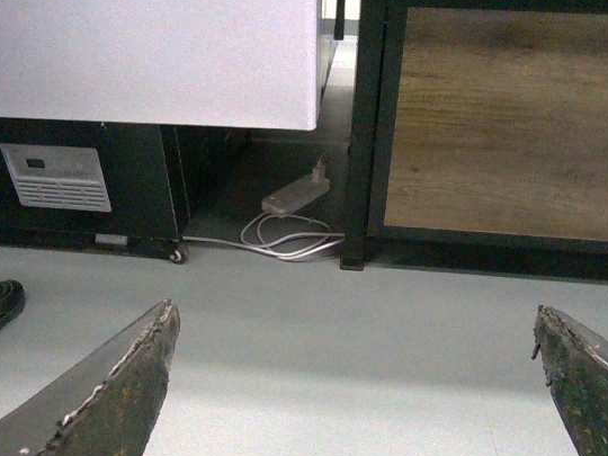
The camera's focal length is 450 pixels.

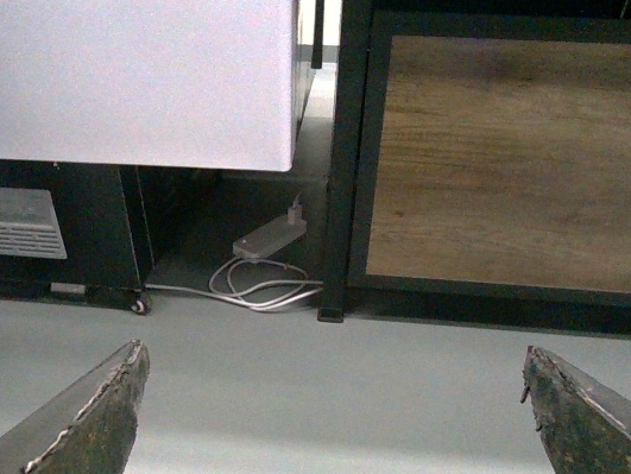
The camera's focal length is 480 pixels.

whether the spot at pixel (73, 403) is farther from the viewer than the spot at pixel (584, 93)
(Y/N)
N.
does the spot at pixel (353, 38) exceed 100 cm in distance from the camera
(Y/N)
N.
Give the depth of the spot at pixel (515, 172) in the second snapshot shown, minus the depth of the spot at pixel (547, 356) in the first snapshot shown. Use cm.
71 cm.
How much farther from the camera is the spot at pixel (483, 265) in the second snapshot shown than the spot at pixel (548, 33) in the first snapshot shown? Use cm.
22 cm.
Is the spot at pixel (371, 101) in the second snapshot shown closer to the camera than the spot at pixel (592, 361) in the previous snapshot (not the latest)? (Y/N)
N.
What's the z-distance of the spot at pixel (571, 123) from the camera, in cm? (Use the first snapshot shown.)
75 cm.
